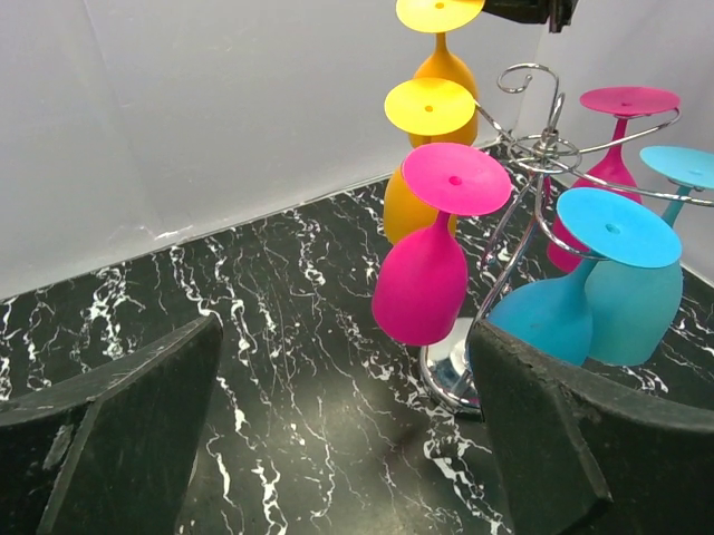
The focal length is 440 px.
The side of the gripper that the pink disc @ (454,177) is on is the right.
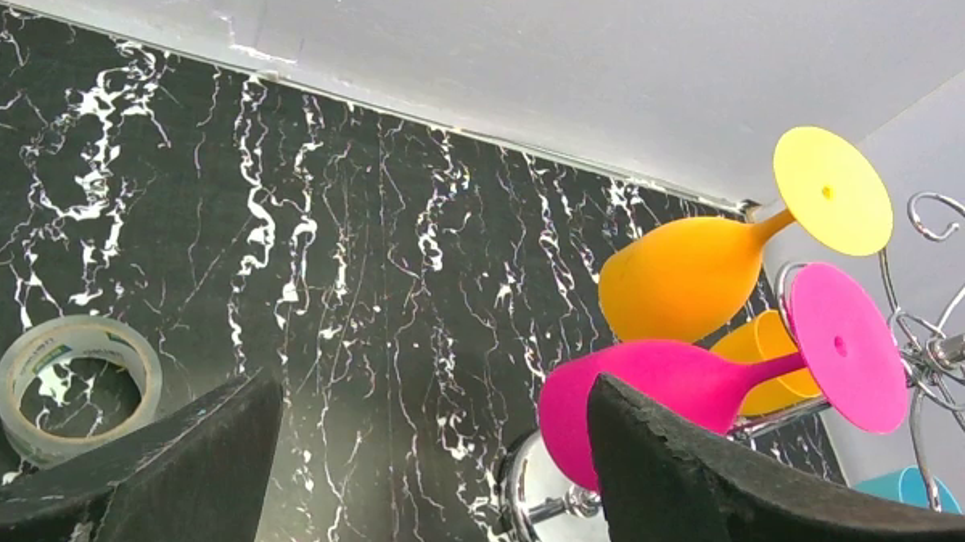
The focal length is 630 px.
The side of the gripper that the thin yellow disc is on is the right.
